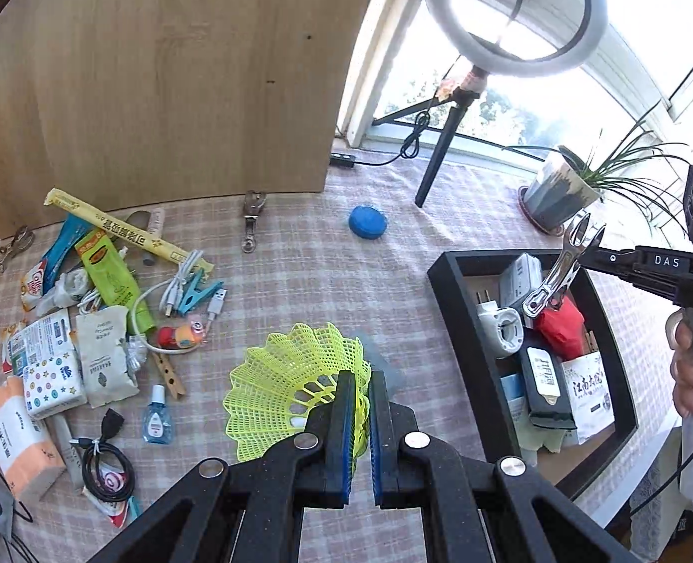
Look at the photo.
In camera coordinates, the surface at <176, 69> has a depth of 22.4cm.
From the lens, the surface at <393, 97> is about 45.0cm away.
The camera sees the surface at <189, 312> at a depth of 28.4cm.
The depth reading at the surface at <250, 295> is 31.4cm.
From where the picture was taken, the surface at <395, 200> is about 43.7cm away.
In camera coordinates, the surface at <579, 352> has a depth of 32.5cm.
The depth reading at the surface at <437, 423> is 29.0cm.
